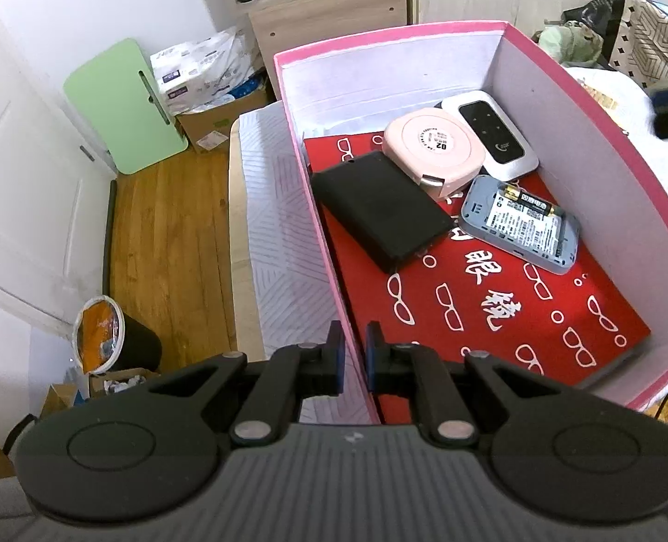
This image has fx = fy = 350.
I want to know how far the spot at pixel 492,46 is from the camera.
[A] 79.2 cm
[B] 143.0 cm
[C] 43.8 cm
[D] 24.3 cm
Answer: D
Tell me the distance between the spot at pixel 544,347 and the spot at pixel 126,239.
[A] 146.9 cm
[B] 259.2 cm
[C] 83.3 cm
Answer: A
What is the distance between the camera and the spot at pixel 287,226?
[A] 6.6 cm
[B] 10.7 cm
[C] 27.8 cm
[D] 17.2 cm
Answer: C
